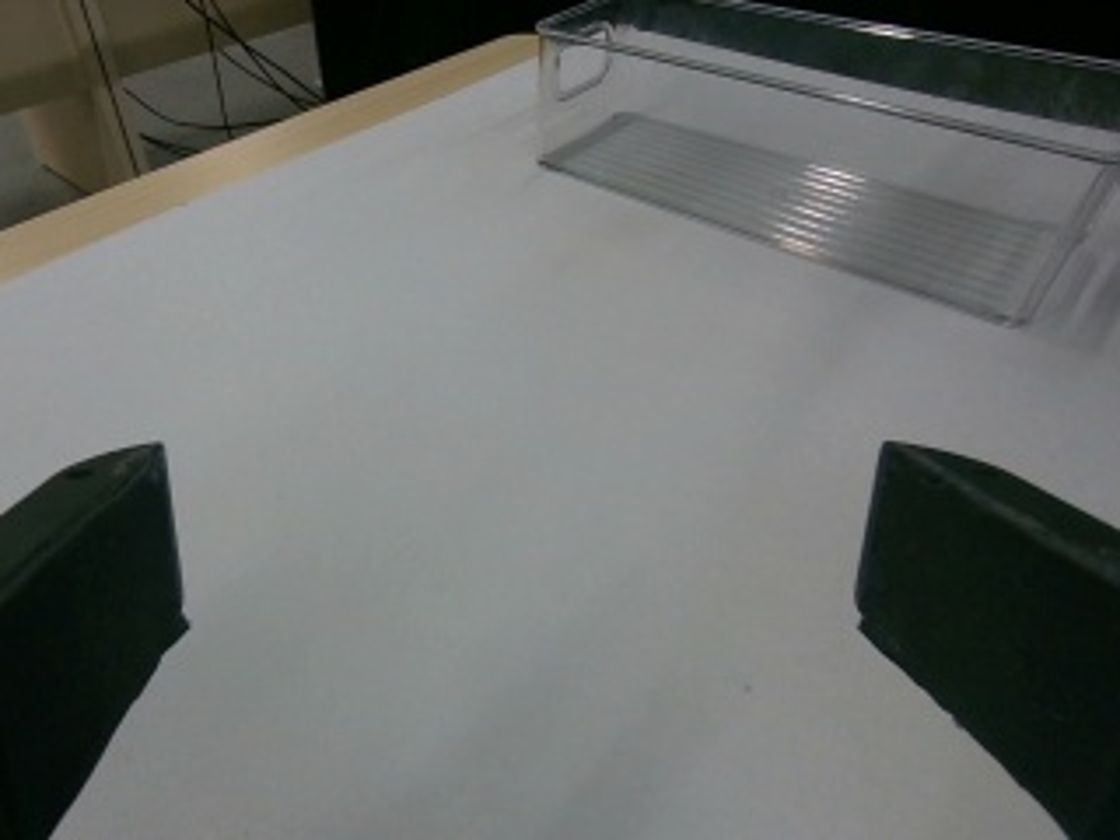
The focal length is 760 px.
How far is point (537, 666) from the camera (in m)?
0.21
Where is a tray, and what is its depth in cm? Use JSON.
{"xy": [876, 47], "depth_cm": 36.2}
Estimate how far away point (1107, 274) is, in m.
0.35
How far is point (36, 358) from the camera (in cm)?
31.5
